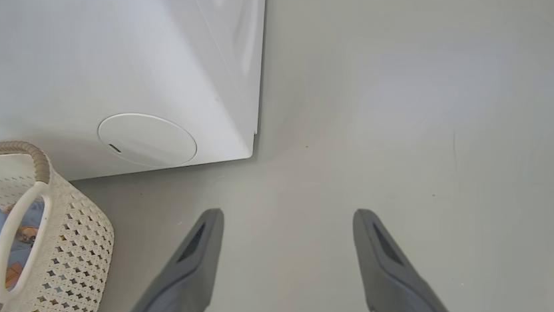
Input: Taking the spot at [131, 89] as the reference, how far behind it is the spot at [255, 185] in depth, in cm? Just the number.
Output: 9.9
Input: Which of these is closer to the viewer: the spot at [4, 269] or the spot at [241, 147]?
Output: spot at [4, 269]
Input: distance camera the spot at [273, 290]
(in cm) Just the number.
Output: 33.1
Input: If you stretched a string from the spot at [131, 89] straight to the spot at [128, 300], how long would it be, in cm? Just the number.
Output: 23.8
Input: depth of the spot at [62, 197]
(in cm) Just the number.
Output: 32.2
